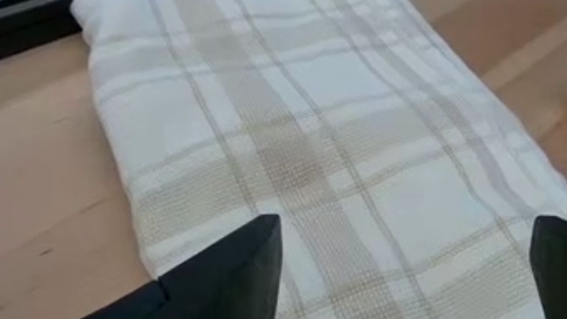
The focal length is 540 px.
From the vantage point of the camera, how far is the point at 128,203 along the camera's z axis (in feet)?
0.730

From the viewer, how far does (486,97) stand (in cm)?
23.8

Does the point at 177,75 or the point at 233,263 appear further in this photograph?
the point at 177,75

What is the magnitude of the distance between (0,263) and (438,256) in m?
0.161

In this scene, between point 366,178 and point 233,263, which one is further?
point 366,178

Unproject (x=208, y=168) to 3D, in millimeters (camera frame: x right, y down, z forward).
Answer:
(-29, 4, 221)

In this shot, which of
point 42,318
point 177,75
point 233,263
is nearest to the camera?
point 233,263

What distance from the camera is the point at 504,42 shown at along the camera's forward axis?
0.306 m

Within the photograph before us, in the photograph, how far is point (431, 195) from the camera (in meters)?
0.219

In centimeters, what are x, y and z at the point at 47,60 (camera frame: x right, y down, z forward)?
(-11.5, -4.9, 27.8)

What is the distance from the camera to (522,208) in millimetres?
213

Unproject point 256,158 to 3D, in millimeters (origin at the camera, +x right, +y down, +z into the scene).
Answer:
(-10, 0, 225)

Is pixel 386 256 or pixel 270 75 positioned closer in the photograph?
pixel 386 256

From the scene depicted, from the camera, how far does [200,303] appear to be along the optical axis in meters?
0.072

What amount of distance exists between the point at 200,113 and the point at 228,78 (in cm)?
2.1

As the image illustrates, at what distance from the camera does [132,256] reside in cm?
20.6

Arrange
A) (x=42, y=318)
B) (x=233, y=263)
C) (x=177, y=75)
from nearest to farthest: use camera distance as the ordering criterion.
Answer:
(x=233, y=263) < (x=42, y=318) < (x=177, y=75)

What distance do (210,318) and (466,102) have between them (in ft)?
0.613

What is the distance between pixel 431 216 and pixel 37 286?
0.149 metres

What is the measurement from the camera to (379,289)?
19.1 centimetres

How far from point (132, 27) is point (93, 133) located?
52mm

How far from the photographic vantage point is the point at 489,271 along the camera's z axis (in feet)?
0.652

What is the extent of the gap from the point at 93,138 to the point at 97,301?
7.8cm
